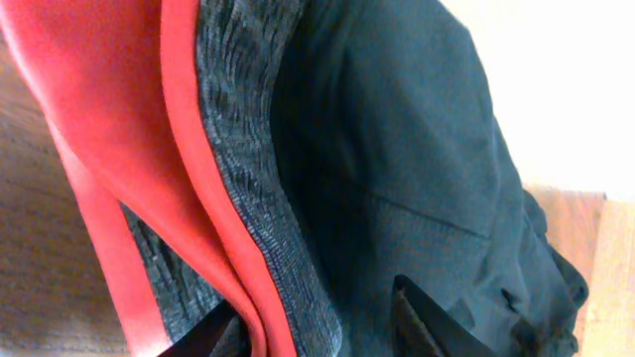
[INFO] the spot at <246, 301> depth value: 76 mm
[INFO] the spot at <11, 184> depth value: 81 mm
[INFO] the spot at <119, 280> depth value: 93 mm
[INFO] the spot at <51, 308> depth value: 88 mm
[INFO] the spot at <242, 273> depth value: 77 mm
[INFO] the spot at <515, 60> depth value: 302 mm
